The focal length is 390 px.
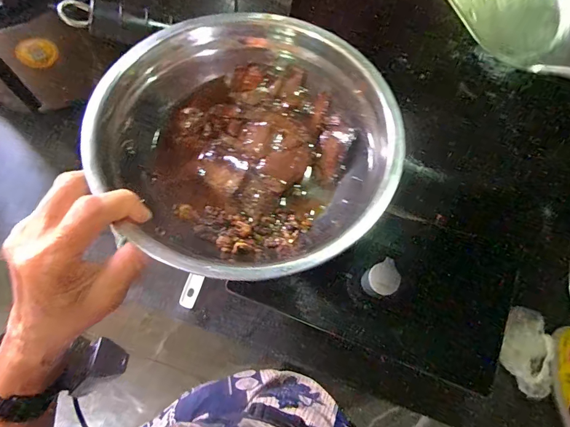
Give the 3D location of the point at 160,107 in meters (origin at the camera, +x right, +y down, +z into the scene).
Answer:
(-0.097, -0.083, 0.302)

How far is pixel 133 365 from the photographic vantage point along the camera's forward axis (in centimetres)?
117.7

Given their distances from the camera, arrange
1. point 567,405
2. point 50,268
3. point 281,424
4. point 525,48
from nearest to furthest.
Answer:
point 50,268 < point 525,48 < point 281,424 < point 567,405

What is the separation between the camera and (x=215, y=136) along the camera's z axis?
0.310m

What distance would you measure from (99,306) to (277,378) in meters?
0.314

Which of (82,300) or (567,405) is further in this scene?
(567,405)

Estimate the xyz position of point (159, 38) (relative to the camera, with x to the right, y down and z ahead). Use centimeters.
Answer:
(-9.3, -12.9, 28.7)

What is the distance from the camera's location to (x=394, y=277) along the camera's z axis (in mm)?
456

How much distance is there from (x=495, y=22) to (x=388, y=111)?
95mm

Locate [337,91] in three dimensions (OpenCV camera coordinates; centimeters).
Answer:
(4.2, -9.8, 32.1)

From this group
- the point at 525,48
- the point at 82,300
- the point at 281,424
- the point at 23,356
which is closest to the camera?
the point at 82,300

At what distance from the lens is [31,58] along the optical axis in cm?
50.3

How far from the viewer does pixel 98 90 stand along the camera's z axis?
0.859 ft

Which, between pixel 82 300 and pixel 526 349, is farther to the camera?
pixel 526 349

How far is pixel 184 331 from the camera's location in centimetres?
123.5

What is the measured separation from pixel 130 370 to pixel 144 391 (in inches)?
3.27

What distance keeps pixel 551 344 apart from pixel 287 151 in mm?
511

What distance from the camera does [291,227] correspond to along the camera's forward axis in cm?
29.1

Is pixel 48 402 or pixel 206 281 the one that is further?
pixel 206 281

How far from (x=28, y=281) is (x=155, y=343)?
1.102 m

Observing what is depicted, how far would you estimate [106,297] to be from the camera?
0.229m

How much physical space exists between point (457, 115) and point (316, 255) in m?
0.437

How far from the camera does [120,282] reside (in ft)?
0.761
